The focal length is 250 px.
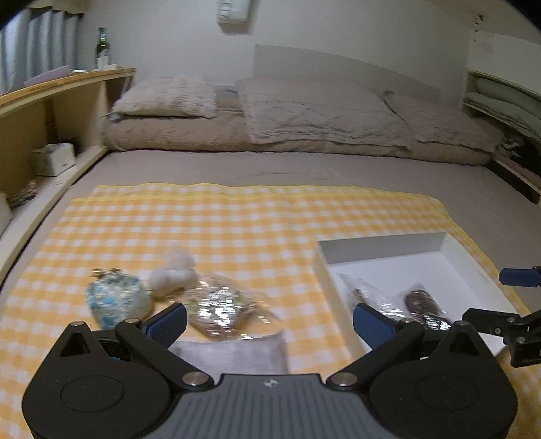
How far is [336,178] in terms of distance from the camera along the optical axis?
0.696 metres

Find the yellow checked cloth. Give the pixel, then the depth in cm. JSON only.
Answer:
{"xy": [210, 223], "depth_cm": 48.4}

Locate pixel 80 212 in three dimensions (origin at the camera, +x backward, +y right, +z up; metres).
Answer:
(-0.438, -0.421, 0.075)

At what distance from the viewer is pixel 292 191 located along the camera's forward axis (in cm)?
60.7

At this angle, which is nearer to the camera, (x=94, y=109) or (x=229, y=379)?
(x=229, y=379)

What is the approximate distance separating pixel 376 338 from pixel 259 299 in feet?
0.849

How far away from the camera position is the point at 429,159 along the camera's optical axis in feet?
3.169

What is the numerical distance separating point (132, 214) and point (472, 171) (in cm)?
145.9

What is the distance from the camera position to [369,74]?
1.033m

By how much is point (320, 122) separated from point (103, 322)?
2.956 feet

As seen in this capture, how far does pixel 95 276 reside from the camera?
0.947 feet

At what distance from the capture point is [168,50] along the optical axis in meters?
0.820

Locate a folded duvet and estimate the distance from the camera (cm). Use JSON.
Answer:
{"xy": [314, 111], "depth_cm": 84.8}

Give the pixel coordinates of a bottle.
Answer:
[102, 49]

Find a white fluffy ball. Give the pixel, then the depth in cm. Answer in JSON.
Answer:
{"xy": [174, 275], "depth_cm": 32.3}

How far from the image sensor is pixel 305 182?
0.659 meters

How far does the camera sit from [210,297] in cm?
31.0

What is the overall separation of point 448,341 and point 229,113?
3.116 feet

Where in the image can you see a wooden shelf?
[51, 101]

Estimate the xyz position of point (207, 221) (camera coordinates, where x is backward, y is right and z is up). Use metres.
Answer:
(-0.488, -0.125, 0.050)

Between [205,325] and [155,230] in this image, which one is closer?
[205,325]

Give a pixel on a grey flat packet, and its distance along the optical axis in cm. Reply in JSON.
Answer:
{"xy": [233, 355], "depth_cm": 25.3}
